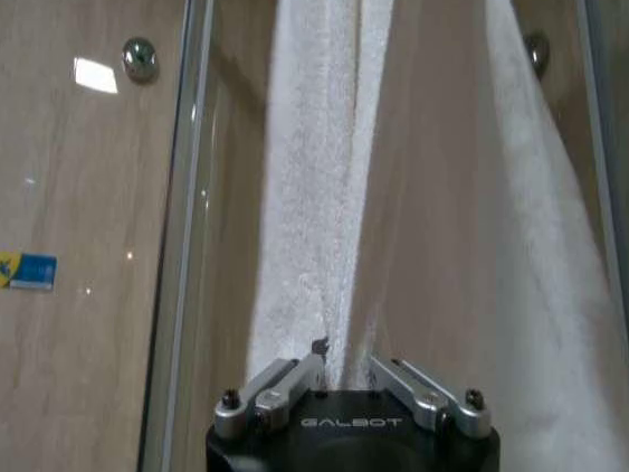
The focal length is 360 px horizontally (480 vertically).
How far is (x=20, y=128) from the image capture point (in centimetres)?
90.2

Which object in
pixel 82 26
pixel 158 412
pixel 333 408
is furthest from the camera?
pixel 82 26

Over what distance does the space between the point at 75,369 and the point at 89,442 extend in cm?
12.9

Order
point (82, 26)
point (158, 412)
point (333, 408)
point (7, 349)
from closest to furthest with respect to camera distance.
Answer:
point (333, 408) → point (158, 412) → point (7, 349) → point (82, 26)

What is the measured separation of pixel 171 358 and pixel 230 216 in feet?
1.845

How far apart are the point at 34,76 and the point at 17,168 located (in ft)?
0.616

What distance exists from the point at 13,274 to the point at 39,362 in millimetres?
167

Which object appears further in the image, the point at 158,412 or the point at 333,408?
the point at 158,412

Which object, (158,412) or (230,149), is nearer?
(158,412)

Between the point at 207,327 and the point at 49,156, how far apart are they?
508 mm

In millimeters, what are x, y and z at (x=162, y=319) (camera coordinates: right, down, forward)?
(-231, 95, 554)

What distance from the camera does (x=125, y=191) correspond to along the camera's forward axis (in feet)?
3.133

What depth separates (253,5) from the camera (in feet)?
3.885

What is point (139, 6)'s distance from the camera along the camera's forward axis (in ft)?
3.425

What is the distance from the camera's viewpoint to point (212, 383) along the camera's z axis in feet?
3.106

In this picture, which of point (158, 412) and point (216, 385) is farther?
point (216, 385)

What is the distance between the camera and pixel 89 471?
0.819 metres

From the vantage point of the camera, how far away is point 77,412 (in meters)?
0.836

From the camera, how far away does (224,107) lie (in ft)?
3.563

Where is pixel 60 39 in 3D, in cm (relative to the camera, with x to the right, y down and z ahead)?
(-67.5, -39.2, 96.4)

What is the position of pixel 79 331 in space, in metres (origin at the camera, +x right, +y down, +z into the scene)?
(-0.558, 0.170, 0.867)

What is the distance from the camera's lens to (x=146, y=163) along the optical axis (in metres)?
0.984

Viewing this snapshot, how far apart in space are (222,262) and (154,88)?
0.417 metres
